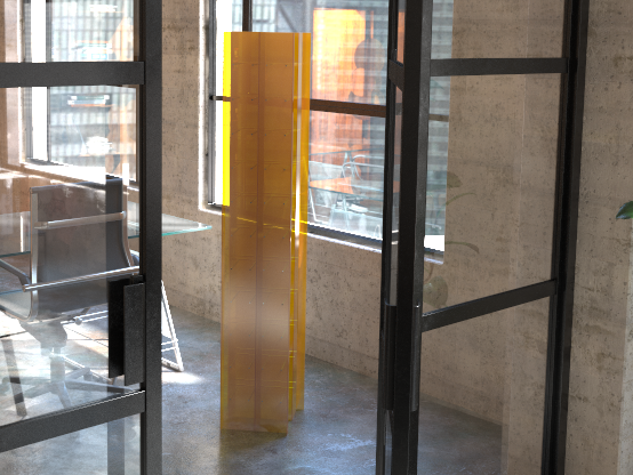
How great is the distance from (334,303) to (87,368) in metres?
2.87

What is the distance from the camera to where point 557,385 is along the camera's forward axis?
358 centimetres

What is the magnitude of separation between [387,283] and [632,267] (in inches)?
41.4

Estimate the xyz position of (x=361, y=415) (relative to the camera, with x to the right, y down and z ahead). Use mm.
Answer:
(195, 766, 4466)

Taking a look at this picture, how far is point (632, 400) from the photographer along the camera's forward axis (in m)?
3.49

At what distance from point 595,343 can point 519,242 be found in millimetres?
481

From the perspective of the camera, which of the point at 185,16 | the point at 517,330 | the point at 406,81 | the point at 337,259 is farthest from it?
the point at 185,16

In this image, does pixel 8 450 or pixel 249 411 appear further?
pixel 249 411

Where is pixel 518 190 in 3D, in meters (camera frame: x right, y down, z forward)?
(0.65, -0.15, 3.27)

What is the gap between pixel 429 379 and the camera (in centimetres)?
310

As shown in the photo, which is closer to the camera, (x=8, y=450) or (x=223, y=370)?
(x=8, y=450)

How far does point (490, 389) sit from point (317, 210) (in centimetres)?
203

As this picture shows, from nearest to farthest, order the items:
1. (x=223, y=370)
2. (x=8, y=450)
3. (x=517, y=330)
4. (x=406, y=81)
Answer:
(x=406, y=81), (x=8, y=450), (x=517, y=330), (x=223, y=370)

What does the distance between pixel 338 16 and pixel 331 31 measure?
86 millimetres

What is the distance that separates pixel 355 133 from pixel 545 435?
1869mm

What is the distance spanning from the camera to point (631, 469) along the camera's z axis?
3.56 m

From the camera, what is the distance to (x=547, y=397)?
3.58m

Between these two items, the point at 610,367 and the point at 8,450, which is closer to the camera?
the point at 8,450

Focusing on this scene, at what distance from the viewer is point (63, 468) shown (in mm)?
2258

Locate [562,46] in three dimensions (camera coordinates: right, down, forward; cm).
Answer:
(81, -63, 332)

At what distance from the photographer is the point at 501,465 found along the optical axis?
344cm

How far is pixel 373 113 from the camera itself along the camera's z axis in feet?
15.7

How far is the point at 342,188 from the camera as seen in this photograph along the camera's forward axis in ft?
16.5
